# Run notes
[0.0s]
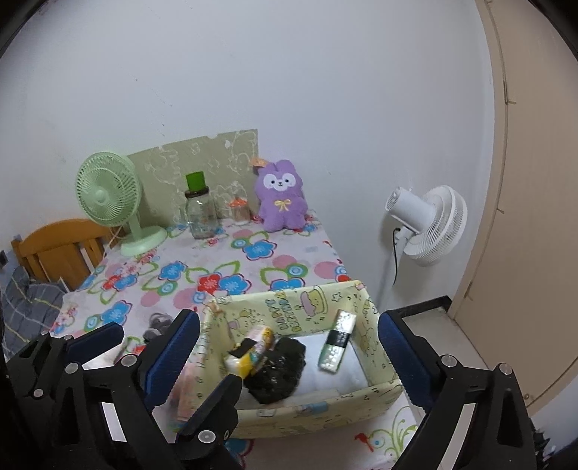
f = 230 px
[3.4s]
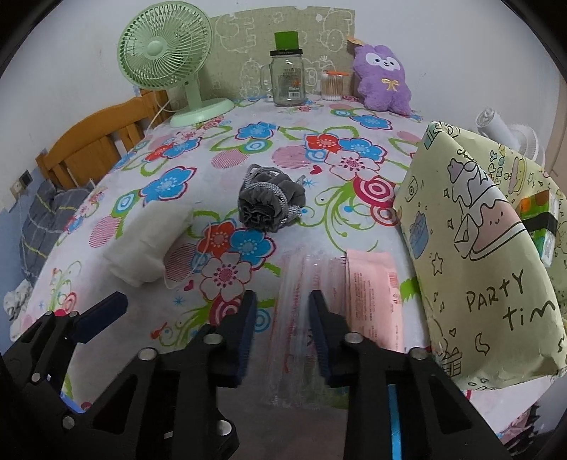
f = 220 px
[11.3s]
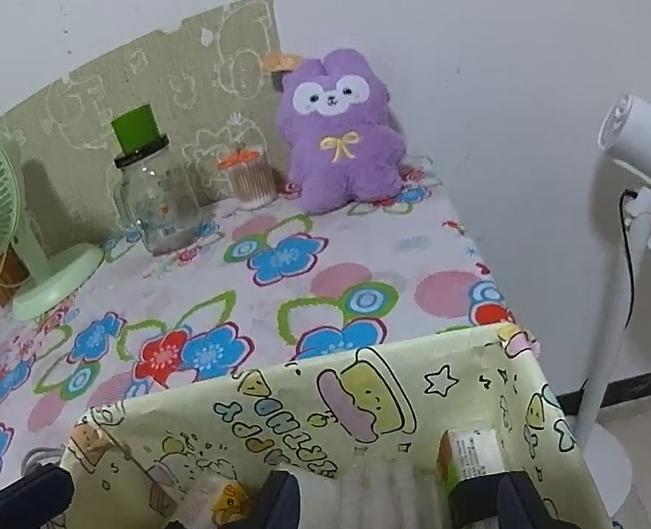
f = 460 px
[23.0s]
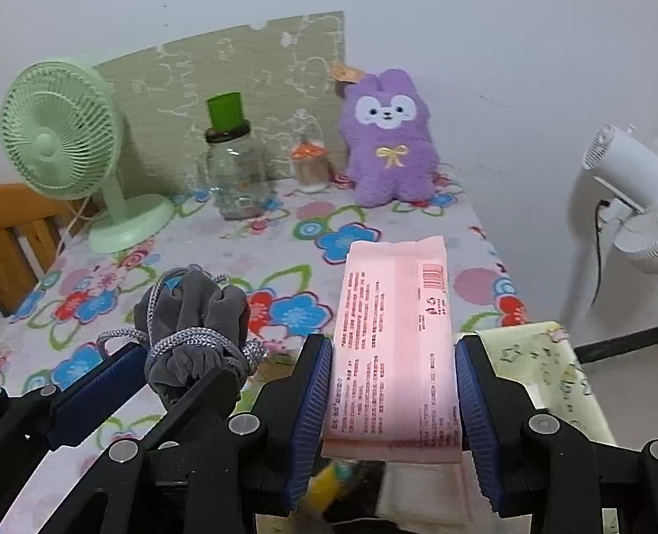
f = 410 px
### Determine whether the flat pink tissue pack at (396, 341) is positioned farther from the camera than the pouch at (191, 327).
No

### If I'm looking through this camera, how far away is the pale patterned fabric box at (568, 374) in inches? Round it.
8

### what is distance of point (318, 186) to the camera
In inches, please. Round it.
26

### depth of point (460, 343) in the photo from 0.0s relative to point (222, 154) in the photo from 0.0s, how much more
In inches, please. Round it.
10

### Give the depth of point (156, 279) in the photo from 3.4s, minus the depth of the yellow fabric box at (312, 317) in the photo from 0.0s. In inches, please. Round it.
-5

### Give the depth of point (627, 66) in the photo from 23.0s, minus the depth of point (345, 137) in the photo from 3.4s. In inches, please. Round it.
10

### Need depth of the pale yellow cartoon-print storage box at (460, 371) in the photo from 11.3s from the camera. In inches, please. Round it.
7

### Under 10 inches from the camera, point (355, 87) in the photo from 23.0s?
No

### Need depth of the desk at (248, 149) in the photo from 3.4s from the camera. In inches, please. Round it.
12

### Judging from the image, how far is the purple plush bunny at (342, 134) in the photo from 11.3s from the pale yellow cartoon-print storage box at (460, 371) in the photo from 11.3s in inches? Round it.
16

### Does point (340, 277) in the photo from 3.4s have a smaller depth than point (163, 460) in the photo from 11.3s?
Yes

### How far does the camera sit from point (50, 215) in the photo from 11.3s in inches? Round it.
27

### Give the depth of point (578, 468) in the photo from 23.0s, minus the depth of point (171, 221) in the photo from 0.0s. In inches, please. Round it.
-27

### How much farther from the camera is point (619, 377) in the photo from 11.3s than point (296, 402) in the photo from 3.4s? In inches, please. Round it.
33

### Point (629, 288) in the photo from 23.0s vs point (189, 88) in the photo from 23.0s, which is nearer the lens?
point (189, 88) in the photo from 23.0s

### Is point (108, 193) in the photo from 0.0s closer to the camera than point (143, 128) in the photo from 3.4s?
Yes

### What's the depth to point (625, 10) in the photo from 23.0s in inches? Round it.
19

